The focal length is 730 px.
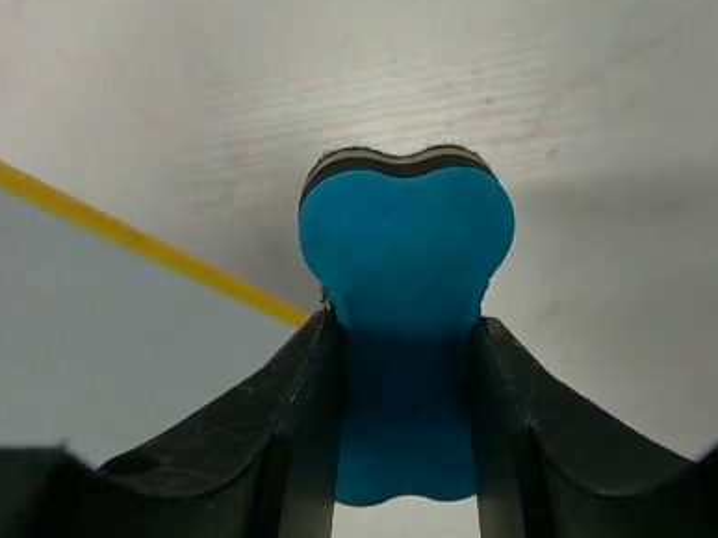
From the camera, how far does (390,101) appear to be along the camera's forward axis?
26.9 centimetres

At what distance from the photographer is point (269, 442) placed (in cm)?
8.4

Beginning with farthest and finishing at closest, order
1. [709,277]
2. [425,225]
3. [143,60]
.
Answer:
[143,60] → [709,277] → [425,225]

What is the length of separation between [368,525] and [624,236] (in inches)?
5.91

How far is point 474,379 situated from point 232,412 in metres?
0.048

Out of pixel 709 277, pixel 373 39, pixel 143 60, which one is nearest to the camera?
pixel 709 277

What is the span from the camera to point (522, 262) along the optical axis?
261mm

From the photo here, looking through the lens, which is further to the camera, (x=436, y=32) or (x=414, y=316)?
(x=436, y=32)

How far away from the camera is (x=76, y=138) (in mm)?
315

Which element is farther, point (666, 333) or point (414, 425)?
point (666, 333)

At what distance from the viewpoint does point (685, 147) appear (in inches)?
9.38

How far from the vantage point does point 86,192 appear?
317 mm

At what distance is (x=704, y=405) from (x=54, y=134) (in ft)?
0.919

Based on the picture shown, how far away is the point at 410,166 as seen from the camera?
0.128m

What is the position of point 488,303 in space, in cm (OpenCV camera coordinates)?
(4.8, 1.2, 26.7)

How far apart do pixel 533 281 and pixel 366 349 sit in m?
0.140

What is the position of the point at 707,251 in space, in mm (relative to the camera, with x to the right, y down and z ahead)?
(119, -6, 240)

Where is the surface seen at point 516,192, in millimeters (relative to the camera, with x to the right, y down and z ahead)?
(57, -28, 259)

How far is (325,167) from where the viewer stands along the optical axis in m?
0.131

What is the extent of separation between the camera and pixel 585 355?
0.847 ft

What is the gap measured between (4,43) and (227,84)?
110mm
